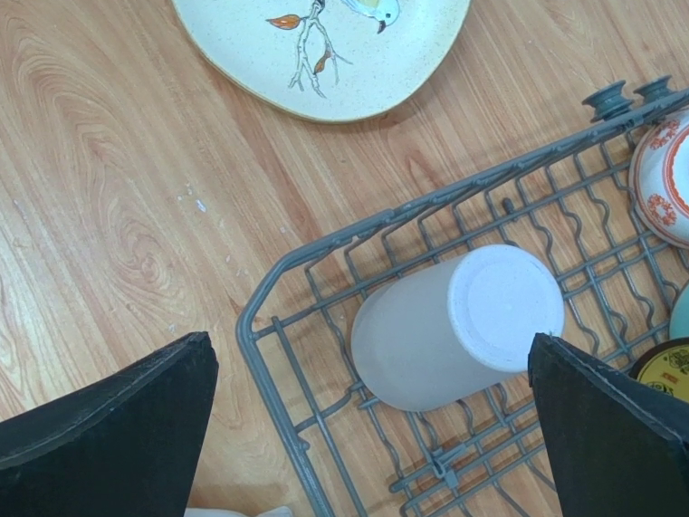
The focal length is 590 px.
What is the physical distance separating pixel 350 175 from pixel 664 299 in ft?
0.877

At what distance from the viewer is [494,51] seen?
452 millimetres

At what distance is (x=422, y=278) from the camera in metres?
0.298

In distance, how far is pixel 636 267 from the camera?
1.467 ft

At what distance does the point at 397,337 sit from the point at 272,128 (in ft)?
0.571

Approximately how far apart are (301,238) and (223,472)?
0.506 ft

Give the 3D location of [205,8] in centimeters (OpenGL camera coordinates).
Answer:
(-8.8, 15.9, -38.3)

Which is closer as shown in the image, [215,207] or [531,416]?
[215,207]

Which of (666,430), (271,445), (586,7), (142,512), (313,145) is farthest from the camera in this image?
(586,7)

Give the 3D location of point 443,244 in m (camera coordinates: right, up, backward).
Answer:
(0.070, 0.010, -0.407)

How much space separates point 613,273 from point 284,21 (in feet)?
0.986

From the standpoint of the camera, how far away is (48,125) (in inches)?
14.39

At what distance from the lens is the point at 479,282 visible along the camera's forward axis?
0.263m

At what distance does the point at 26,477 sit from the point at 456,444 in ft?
1.154

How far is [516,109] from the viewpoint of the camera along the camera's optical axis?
447mm

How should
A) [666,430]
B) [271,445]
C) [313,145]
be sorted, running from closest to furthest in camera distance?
[666,430]
[271,445]
[313,145]

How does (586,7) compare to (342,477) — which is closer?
(342,477)

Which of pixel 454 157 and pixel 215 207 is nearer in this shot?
pixel 215 207

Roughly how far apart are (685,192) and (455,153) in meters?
0.165

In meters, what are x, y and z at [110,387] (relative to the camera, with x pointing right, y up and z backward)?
(-0.042, -0.024, -0.107)

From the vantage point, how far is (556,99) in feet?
1.502

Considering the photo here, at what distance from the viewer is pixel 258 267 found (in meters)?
0.380

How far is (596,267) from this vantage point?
439 mm
